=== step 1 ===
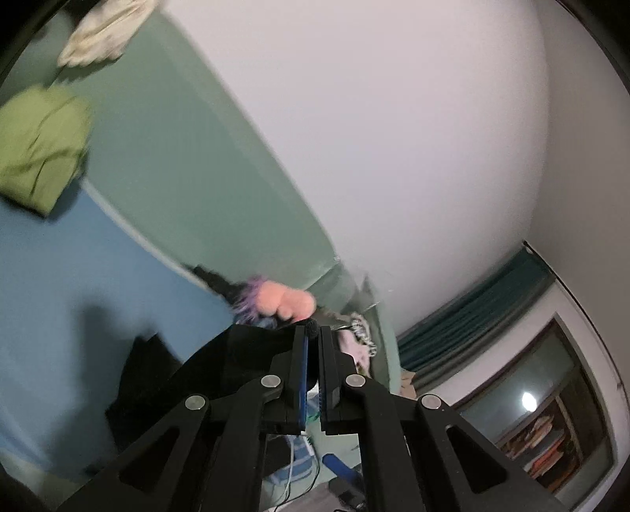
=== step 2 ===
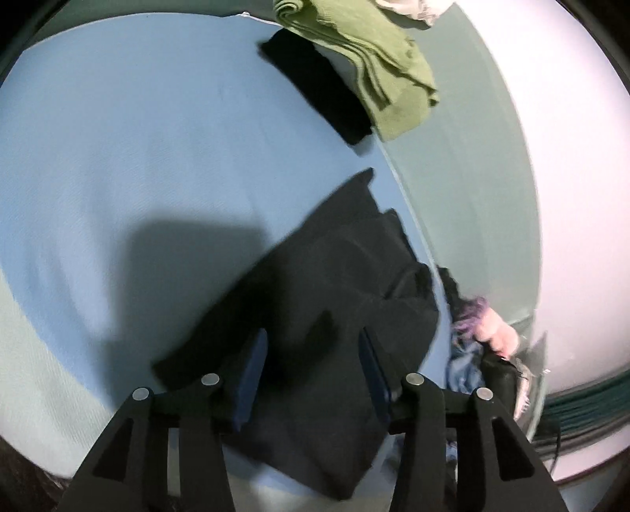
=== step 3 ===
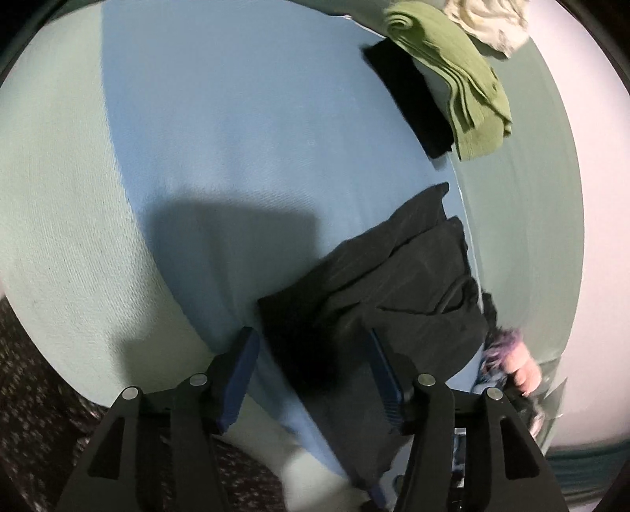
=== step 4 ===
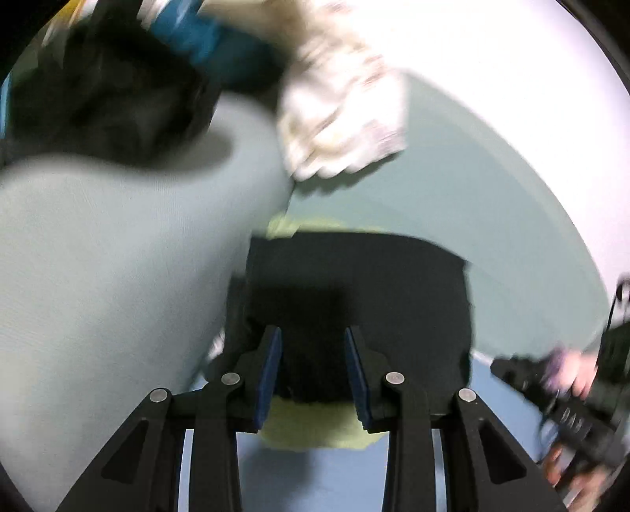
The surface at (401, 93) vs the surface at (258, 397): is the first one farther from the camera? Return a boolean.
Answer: True
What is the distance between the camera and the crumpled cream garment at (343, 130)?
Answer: Roughly 27.5 centimeters
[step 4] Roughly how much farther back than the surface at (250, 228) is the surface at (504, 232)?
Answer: Roughly 7.6 centimeters
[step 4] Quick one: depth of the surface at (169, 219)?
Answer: Roughly 15.2 centimeters
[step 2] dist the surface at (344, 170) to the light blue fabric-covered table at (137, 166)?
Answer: Roughly 23.2 centimeters
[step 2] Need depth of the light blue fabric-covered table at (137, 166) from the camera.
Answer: Roughly 10.1 centimeters
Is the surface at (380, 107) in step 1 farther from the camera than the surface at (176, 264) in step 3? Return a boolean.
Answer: True
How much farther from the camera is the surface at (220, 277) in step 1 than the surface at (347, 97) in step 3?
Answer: 46.3 centimeters
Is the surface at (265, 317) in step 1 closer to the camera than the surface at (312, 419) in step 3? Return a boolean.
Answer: False
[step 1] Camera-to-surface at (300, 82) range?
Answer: Roughly 45.6 centimeters
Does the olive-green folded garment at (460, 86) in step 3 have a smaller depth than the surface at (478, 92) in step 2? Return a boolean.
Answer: True
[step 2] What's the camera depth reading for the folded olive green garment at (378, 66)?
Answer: Roughly 15.8 centimeters
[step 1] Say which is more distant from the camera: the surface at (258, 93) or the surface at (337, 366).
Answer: The surface at (258, 93)
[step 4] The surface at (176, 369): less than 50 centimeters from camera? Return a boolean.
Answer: True
